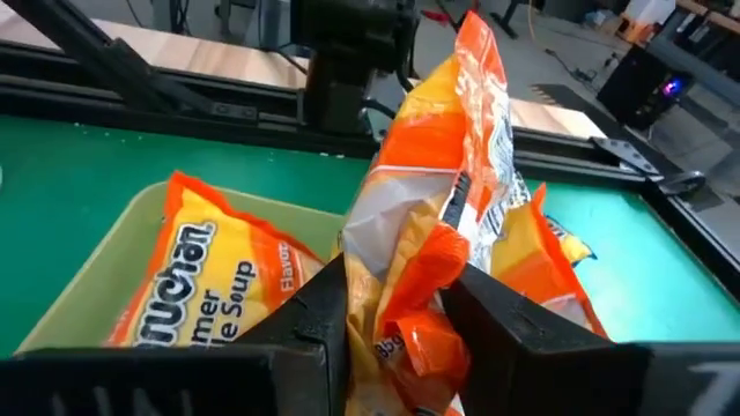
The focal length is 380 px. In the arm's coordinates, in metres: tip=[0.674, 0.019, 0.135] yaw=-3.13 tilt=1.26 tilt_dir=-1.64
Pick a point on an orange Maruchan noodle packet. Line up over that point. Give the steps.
Orange Maruchan noodle packet: pixel (463, 151)
Spot straight below the gripper: (403, 268)
Offset right in the image ≈ 0.004 m
Offset up in the image ≈ 0.007 m
Image right, in the arm's axes = (cos(yaw), sin(yaw)) = (cos(-3.13), sin(-3.13)) = (-1.000, -0.012)
Image up, in the arm's axes = (-sin(yaw), cos(yaw)) = (0.012, -1.000)
Move = offset right × image right + offset up × image up = 0.004 × (-1.000, -0.012) + 0.007 × (0.012, -1.000) = (-0.004, -0.007) m
New position = tip + move = (0.674, 0.019) + (-0.004, -0.007) = (0.670, 0.012) m
Distance to move = √((-0.004)² + (-0.007)²) = 0.008 m
Already lined up (within 0.02 m)? 0.008 < 0.02, so yes
